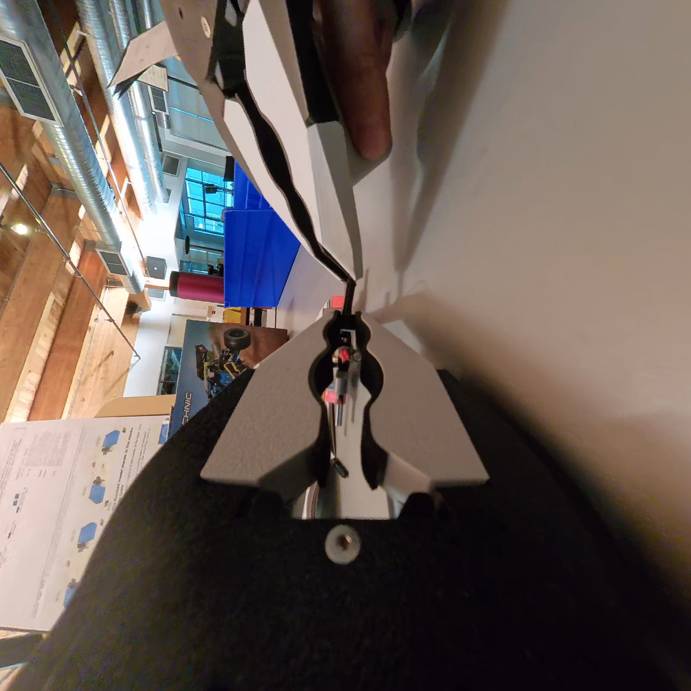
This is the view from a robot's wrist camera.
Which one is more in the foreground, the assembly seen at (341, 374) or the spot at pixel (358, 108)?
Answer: the spot at pixel (358, 108)
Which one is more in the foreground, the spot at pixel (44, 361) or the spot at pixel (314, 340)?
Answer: the spot at pixel (314, 340)
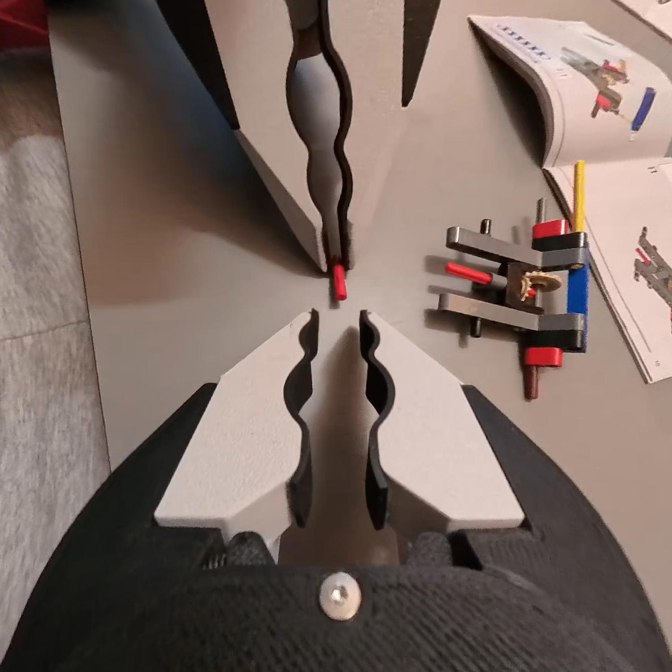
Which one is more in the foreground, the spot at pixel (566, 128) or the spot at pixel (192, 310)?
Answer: the spot at pixel (192, 310)
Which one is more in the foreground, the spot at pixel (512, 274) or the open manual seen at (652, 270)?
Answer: the spot at pixel (512, 274)
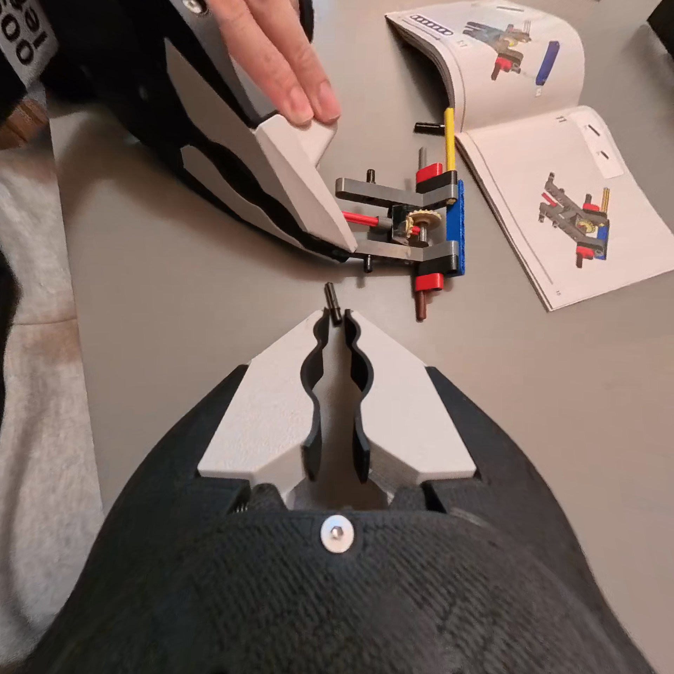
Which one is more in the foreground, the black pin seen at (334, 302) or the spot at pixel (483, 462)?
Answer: the spot at pixel (483, 462)
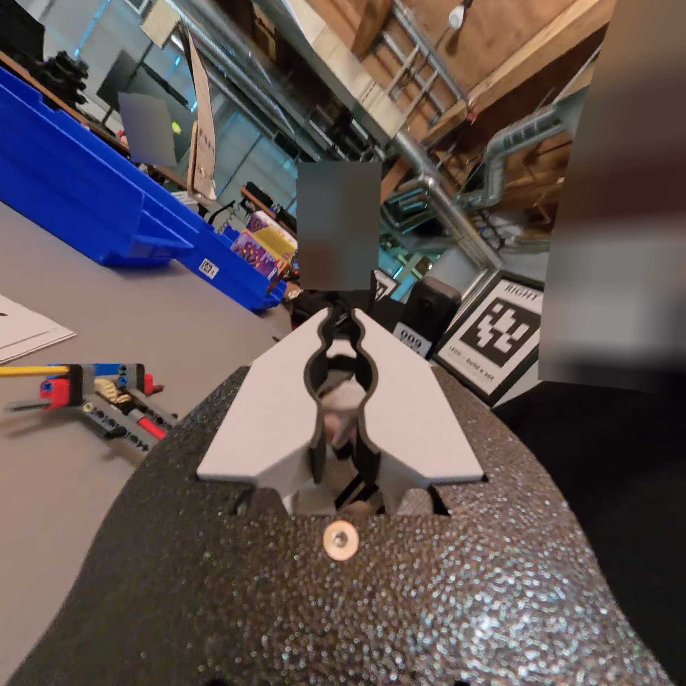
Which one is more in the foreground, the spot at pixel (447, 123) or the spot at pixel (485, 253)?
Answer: the spot at pixel (447, 123)
